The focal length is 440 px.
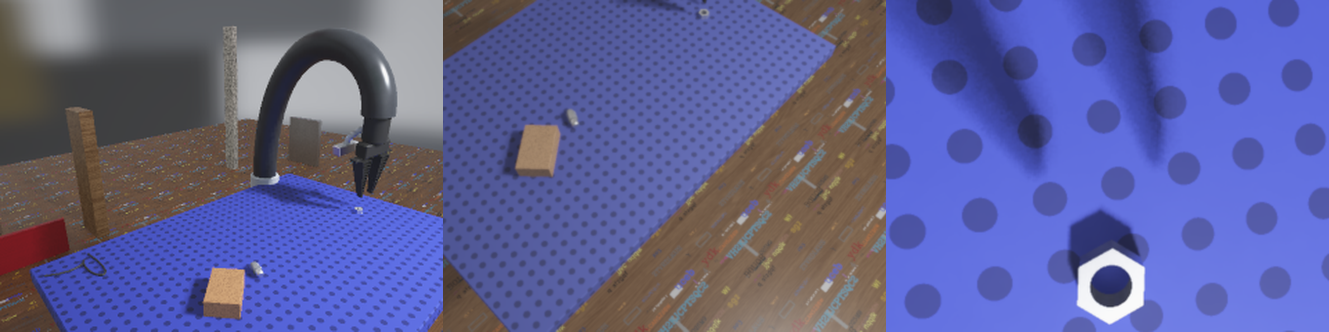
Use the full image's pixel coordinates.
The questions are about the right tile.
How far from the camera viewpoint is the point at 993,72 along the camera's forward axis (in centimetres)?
13.9

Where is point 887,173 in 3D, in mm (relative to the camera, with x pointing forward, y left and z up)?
(142, 67, -2)

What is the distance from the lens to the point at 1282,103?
0.143 meters

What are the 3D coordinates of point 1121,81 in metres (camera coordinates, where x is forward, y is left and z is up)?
(0.141, -0.005, 0.027)

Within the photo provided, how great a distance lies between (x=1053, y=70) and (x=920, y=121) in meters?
0.044

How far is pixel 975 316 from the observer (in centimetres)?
14.8

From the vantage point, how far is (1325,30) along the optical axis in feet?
0.461

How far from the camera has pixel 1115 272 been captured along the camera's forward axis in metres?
0.148

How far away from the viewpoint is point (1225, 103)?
5.61 inches

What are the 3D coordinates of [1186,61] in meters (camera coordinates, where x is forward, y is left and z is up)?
(0.140, -0.026, 0.034)

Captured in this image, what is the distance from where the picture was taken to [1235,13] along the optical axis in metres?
0.139

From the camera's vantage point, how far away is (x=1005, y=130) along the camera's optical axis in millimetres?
141

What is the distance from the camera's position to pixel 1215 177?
145mm
